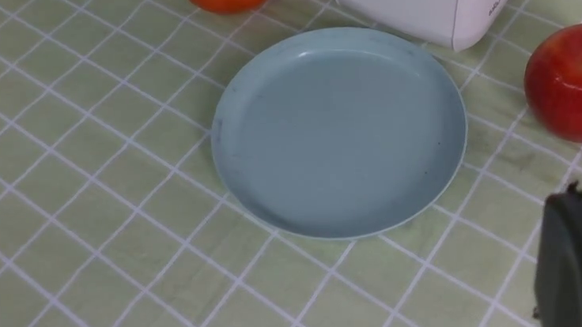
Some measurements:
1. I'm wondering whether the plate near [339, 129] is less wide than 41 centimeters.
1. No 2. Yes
2. Yes
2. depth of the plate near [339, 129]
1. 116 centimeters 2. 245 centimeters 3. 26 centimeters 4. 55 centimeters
4. 55 centimeters
